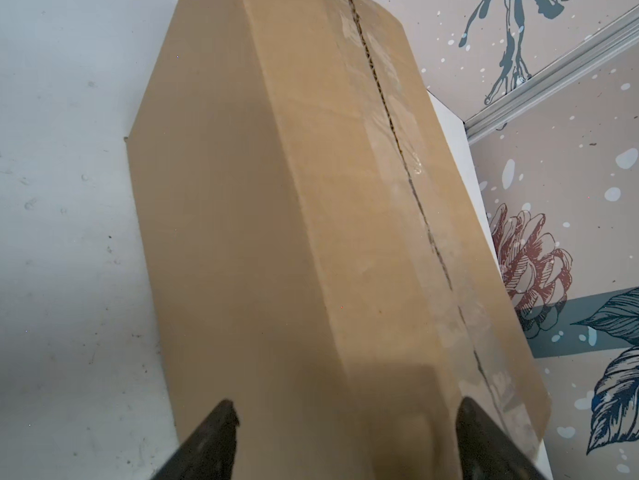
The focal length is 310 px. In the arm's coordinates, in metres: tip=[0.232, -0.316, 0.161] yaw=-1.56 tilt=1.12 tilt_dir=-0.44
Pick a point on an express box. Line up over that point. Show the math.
Express box: pixel (287, 251)
Spot straight below the gripper: (342, 413)
Error right in the picture: about -0.029 m
Error up in the picture: about 0.039 m
Picture right, in the arm's axes = (cos(yaw), sin(yaw)) = (cos(-1.56), sin(-1.56)) = (0.011, -1.000)
Picture up, in the arm's axes = (-sin(yaw), cos(yaw)) = (1.000, 0.011)
Move = error right * picture right + error up * picture up = -0.029 * (0.011, -1.000) + 0.039 * (1.000, 0.011) = (0.039, 0.029) m
New position = tip + move = (0.232, -0.316) + (0.039, 0.029) = (0.271, -0.287) m
Length of the move = sqrt(0.039^2 + 0.029^2) = 0.049 m
Lined up before moving (within 0.02 m)? 0.049 >= 0.02, so no
